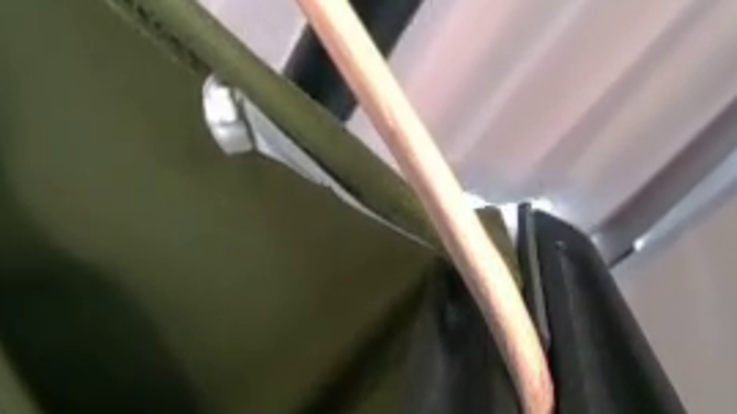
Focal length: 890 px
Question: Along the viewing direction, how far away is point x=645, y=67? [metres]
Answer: 1.4m

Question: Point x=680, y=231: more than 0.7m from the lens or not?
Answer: Yes

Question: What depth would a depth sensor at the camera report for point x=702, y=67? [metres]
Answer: 1.4m

